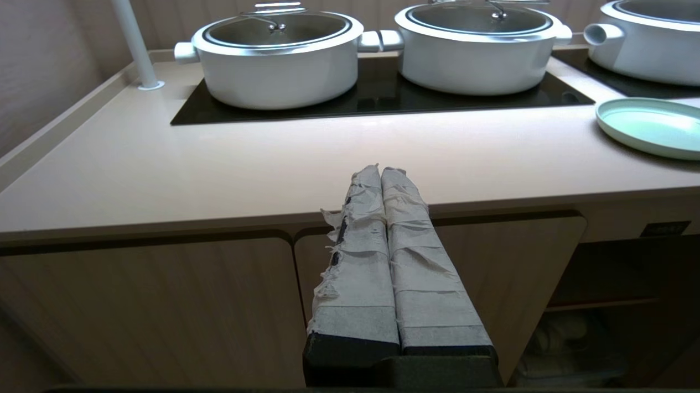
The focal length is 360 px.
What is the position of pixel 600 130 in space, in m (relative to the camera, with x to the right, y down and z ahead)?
(0.427, -0.112, 0.616)

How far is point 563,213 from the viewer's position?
49.7cm

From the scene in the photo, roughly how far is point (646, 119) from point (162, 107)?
91.2 centimetres

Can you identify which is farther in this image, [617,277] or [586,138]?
[617,277]

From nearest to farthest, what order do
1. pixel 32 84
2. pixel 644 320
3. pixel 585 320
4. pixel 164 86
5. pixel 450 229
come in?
pixel 450 229, pixel 32 84, pixel 164 86, pixel 644 320, pixel 585 320

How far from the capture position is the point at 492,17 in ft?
2.85

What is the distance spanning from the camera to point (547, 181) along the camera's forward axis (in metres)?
0.50

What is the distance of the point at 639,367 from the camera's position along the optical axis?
3.059 ft

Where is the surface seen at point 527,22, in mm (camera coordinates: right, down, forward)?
(396, -389, 812)

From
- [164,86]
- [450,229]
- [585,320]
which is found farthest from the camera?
[585,320]

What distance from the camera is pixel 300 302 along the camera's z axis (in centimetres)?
54.0

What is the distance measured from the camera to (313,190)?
0.49 meters

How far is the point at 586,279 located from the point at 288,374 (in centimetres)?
72.2

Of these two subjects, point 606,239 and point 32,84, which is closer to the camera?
point 606,239

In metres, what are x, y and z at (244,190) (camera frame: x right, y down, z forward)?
(-0.142, -0.007, 0.496)

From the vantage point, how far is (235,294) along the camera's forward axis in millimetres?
517

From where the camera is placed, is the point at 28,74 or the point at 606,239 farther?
the point at 28,74

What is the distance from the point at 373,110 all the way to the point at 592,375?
87.7 cm

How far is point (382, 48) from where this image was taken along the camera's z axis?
0.78m

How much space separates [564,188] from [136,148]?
2.143ft

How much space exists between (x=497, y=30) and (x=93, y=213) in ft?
2.94

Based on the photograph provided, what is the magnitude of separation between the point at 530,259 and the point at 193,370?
0.59 meters

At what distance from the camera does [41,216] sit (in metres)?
0.47
